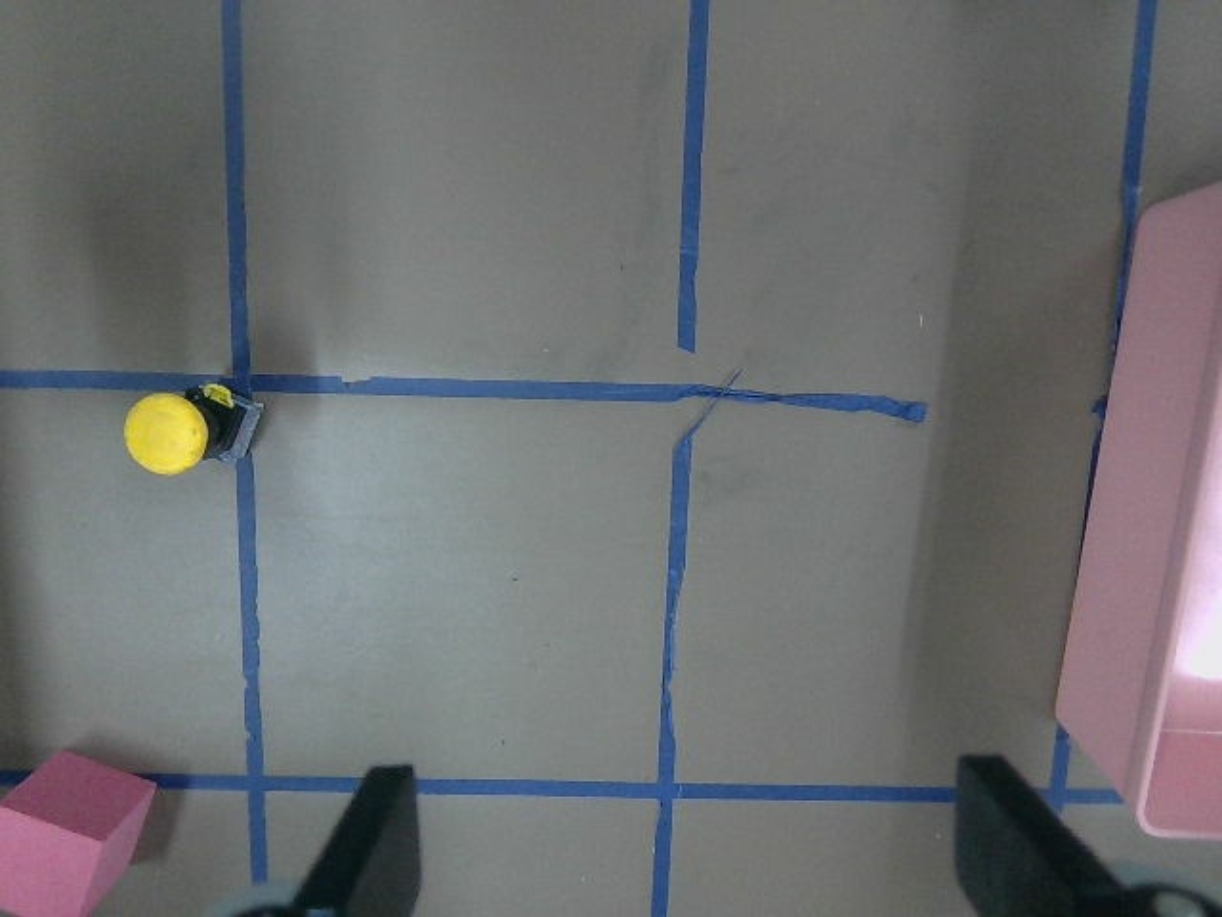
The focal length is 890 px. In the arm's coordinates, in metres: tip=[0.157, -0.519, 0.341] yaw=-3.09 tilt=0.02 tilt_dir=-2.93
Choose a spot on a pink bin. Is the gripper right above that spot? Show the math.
Pink bin: pixel (1138, 705)
Where the gripper would land: (628, 505)
Offset right in the image: about 0.245 m
Offset up in the image: about -0.094 m
Image right, in the arm's axes = (cos(yaw), sin(yaw)) = (cos(-3.09), sin(-3.09)) = (-0.999, -0.052)
Image up, in the arm's axes = (-sin(yaw), cos(yaw)) = (0.052, -0.999)
Move = offset right * image right + offset up * image up = 0.245 * (-0.999, -0.052) + (-0.094) * (0.052, -0.999) = (-0.250, 0.081) m
Goal = tip + move = (0.157, -0.519) + (-0.250, 0.081) = (-0.093, -0.438) m
Distance to move = sqrt((-0.250)^2 + 0.081^2) = 0.263 m
Lined up (within 0.02 m)? 0.263 >= 0.02, so no
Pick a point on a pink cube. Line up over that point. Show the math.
Pink cube: pixel (73, 820)
Where the gripper would land: (628, 505)
Offset right in the image: about -0.296 m
Offset up in the image: about -0.154 m
Image right, in the arm's axes = (cos(yaw), sin(yaw)) = (cos(-3.09), sin(-3.09)) = (-0.999, -0.052)
Image up, in the arm's axes = (-sin(yaw), cos(yaw)) = (0.052, -0.999)
Move = offset right * image right + offset up * image up = -0.296 * (-0.999, -0.052) + (-0.154) * (0.052, -0.999) = (0.288, 0.169) m
Goal = tip + move = (0.157, -0.519) + (0.288, 0.169) = (0.445, -0.350) m
Distance to move = sqrt(0.288^2 + 0.169^2) = 0.334 m
Lined up before moving (within 0.02 m)? 0.334 >= 0.02, so no
